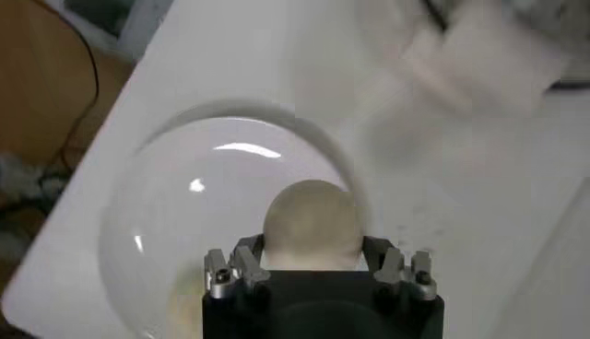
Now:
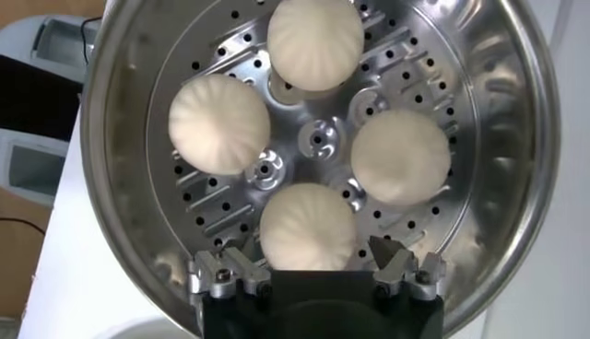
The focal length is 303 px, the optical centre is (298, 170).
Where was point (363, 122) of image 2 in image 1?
out of view
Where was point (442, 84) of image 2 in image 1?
out of view
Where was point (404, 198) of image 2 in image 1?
out of view
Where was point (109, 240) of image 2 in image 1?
out of view
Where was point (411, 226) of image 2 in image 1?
out of view
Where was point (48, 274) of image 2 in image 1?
[173, 30]
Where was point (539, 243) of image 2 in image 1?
out of view
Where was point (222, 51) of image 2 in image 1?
out of view
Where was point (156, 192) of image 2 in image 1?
out of view
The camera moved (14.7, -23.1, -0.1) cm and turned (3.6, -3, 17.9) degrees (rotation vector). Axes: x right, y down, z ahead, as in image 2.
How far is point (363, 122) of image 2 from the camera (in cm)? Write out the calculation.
Same point in image 1: out of view, so can't triangulate
Depth by eye ≈ 25.6 cm
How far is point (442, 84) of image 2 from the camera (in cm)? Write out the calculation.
Same point in image 1: out of view, so can't triangulate
Depth by eye ≈ 25.9 cm
